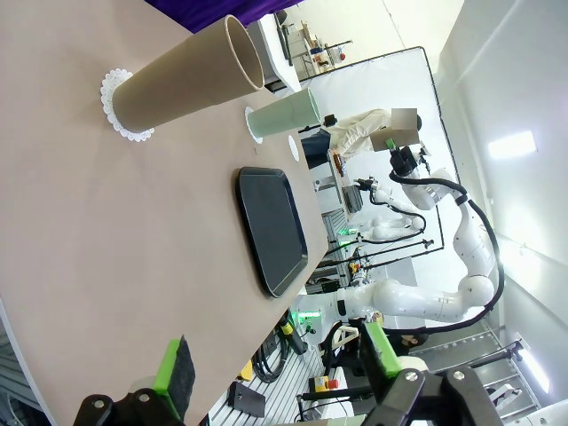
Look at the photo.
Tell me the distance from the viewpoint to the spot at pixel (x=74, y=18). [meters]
about 0.251m
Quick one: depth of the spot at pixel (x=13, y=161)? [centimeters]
about 18.3cm
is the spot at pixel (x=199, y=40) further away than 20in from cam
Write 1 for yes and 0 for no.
0
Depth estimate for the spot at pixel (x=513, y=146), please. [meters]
about 2.808m
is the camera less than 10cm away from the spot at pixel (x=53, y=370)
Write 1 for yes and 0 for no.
0
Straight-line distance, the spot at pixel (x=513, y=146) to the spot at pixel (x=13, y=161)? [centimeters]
about 389.7cm
